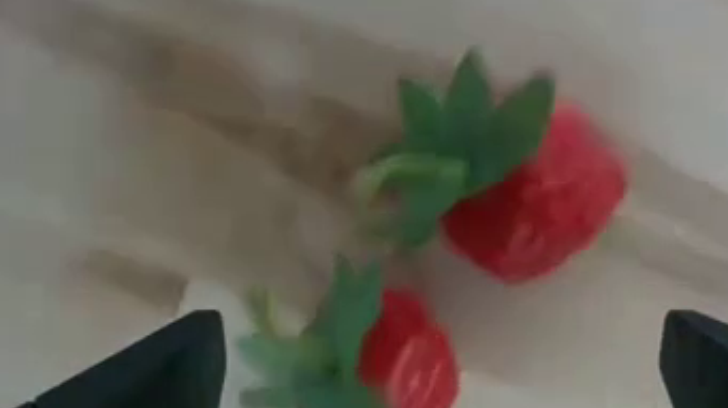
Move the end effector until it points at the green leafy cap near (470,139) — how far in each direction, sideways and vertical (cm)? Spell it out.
right by zero centimetres / up by three centimetres
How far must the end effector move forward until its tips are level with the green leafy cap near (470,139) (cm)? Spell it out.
one centimetre
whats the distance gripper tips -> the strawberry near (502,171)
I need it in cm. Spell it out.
three centimetres
